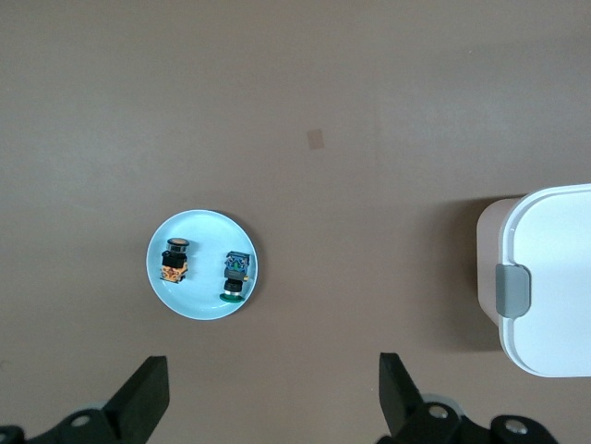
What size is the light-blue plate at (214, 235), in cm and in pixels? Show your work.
True size: about 18.6 cm
Opposite edges: (146, 265), (257, 265)
Size in the image = 257 - 146 = 111 px
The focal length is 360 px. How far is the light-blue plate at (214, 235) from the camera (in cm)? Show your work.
Depth = focal length * true size / size in the image = 360 * 18.6 / 111 = 60.3 cm
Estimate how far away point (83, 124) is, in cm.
58.4
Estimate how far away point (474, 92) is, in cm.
54.3
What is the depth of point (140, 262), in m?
0.610
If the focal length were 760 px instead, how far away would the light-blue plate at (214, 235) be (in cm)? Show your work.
Depth = focal length * true size / size in the image = 760 * 18.6 / 111 = 127.4 cm
